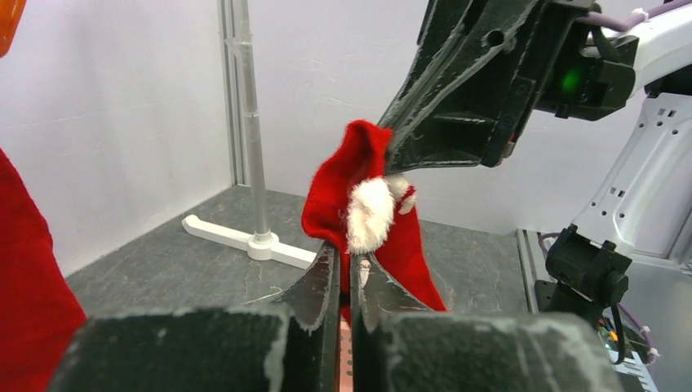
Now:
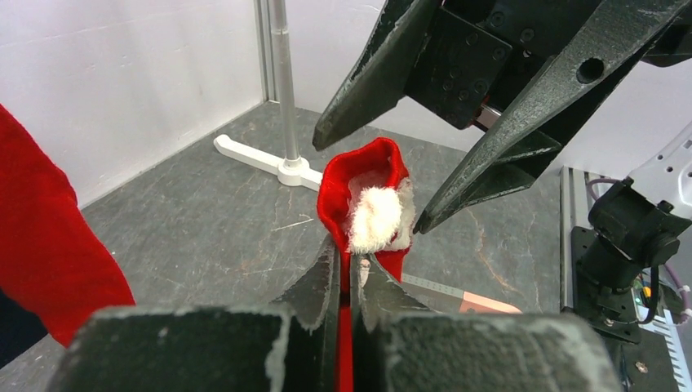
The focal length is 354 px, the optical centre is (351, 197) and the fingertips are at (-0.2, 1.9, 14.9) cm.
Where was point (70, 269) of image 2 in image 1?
[32, 323]
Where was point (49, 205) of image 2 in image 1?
[25, 251]
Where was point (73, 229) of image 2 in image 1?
[46, 275]
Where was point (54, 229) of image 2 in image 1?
[25, 277]
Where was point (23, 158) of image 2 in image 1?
[9, 202]
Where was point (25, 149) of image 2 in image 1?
[13, 191]
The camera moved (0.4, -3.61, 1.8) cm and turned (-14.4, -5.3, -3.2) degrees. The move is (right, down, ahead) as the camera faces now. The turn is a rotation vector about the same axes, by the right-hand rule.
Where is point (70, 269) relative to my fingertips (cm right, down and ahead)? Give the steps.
Same point in image 1: (32, 323)
Lens distortion: small
Without the rotation = (32, 323) rotated by (14.4, 5.3, 3.2) degrees = (96, 209)
Disparity in y = 209 - 269 = -60 px
Pixels from centre = 209 - 197 = 12 px
Depth = (focal length * move down - pixels from centre * move ahead) / disparity = (354 * (-3.61) - 12 * 1.8) / (-60) = (-1277.94 - 21.6) / (-60) = -1299.54 / (-60) = 21.7 cm
Right of the camera: about -17.5 cm
Down from the camera: about 4.5 cm
Offset = (right, down, depth) - fingertips = (-17.5, 4.5, 21.7) - (-0.2, 1.9, 14.9) = (-17.3, 2.6, 6.8) cm
If I closed now, would that point be between the fingertips? no
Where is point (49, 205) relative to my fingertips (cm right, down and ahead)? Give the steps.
Same point in image 1: (25, 251)
Lens distortion: small
Without the rotation = (25, 251) rotated by (14.4, 5.3, 3.2) degrees = (81, 145)
Disparity in y = 145 - 205 = -60 px
Pixels from centre = 145 - 197 = -52 px
Depth = (focal length * move down - pixels from centre * move ahead) / disparity = (354 * (-3.61) - (-52) * 1.8) / (-60) = (-1277.94 - (-93.6)) / (-60) = -1184.34 / (-60) = 19.7 cm
Right of the camera: about -17.0 cm
Down from the camera: about 0.5 cm
Offset = (right, down, depth) - fingertips = (-17.0, 0.5, 19.7) - (-0.2, 1.9, 14.9) = (-16.8, -1.4, 4.8) cm
If I closed now, would that point be between the fingertips? no
